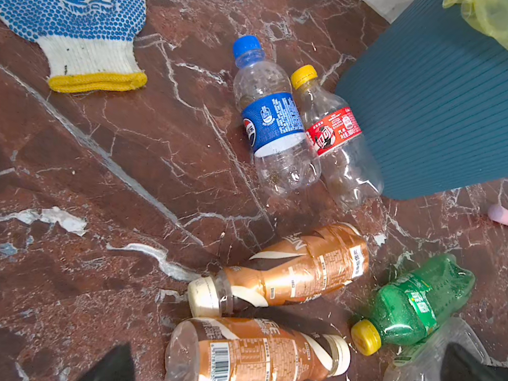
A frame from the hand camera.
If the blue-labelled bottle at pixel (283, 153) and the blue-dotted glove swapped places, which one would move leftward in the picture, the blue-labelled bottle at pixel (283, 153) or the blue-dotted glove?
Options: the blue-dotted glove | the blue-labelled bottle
the blue-labelled bottle
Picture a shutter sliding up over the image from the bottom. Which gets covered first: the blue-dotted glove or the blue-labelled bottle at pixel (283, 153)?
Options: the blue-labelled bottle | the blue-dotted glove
the blue-labelled bottle
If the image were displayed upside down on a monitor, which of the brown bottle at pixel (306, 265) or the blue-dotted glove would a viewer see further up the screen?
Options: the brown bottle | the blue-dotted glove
the brown bottle
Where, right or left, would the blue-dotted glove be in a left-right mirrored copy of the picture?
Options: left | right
right
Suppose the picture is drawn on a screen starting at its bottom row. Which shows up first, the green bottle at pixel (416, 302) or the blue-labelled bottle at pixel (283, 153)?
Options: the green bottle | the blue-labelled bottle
the green bottle
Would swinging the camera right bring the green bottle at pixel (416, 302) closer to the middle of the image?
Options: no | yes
yes
